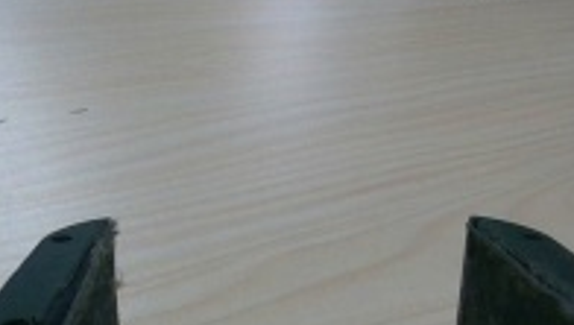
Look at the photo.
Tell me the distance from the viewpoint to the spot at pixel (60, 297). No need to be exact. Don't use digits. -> Seven centimetres
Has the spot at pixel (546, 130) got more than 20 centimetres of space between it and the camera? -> Yes
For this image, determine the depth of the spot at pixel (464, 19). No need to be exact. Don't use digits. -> Forty-five centimetres
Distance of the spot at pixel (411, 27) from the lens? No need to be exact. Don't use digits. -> Forty-two centimetres
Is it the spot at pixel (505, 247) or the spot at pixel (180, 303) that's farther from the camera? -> The spot at pixel (180, 303)
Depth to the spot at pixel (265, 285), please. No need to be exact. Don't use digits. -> Nineteen centimetres
